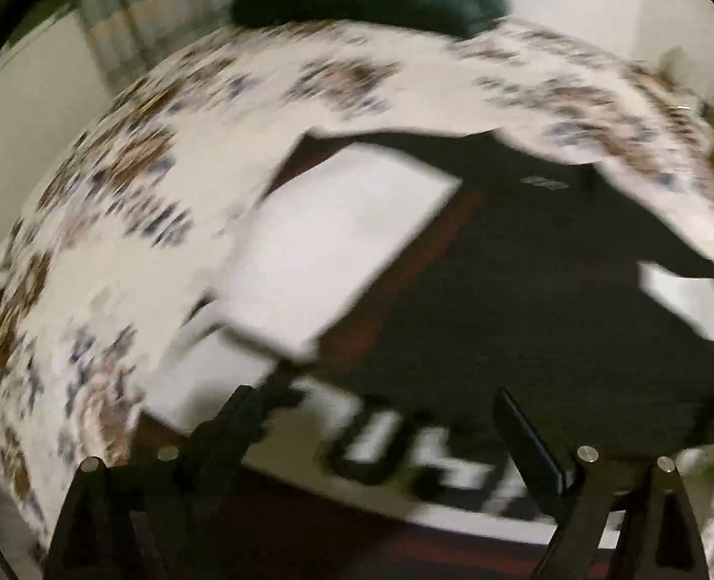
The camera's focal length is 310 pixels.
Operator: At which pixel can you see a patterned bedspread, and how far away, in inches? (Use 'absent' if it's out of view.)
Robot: 132,167, 15.7in
